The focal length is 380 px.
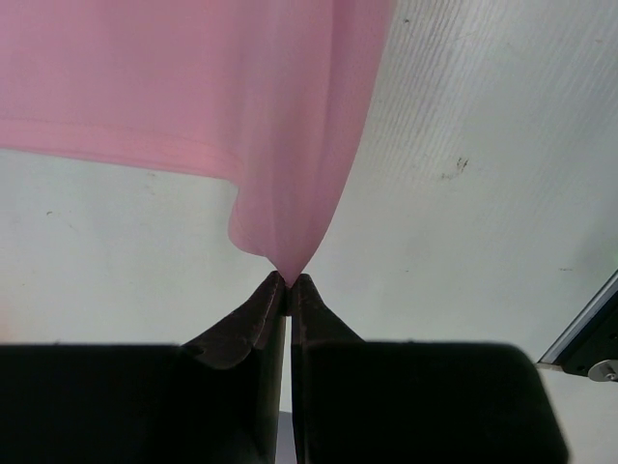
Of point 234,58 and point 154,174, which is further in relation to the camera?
point 154,174

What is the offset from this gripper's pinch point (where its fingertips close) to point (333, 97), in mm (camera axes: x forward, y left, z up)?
(47, -20, 90)

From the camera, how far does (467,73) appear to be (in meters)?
0.193

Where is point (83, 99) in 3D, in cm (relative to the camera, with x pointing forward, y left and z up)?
(21.1, 12.5, 7.8)

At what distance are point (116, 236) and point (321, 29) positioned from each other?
0.193m

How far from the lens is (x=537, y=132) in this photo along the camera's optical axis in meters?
0.209

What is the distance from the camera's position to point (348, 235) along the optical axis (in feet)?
0.837

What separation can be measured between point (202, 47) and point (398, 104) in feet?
0.352

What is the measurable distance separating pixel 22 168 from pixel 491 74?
284 millimetres

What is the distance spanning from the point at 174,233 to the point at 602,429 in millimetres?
435

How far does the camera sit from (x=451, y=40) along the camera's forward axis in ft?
0.607

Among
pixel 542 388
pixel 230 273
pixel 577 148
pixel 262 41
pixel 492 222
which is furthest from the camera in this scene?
pixel 230 273

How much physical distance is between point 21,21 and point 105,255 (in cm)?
15.0

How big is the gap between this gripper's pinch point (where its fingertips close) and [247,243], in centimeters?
11.4

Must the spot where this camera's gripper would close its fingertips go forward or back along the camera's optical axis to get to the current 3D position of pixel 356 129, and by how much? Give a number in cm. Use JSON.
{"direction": "forward", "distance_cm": 6.0}

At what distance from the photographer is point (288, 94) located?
19.4 centimetres

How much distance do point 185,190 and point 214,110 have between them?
58mm

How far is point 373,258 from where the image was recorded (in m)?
0.265

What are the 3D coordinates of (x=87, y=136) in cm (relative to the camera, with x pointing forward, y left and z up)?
(22.4, 13.0, 6.1)

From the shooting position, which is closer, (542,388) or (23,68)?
(542,388)

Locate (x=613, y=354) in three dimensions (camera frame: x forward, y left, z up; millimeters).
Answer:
(304, -252, -95)

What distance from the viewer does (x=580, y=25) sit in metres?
0.178

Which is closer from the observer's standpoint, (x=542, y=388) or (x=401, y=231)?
(x=542, y=388)

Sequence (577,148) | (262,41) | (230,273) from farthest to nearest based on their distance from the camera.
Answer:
1. (230,273)
2. (577,148)
3. (262,41)

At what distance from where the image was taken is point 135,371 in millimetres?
33

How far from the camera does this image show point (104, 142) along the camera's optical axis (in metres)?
0.225

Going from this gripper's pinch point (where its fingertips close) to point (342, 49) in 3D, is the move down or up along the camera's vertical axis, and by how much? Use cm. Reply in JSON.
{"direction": "up", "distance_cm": 11.0}
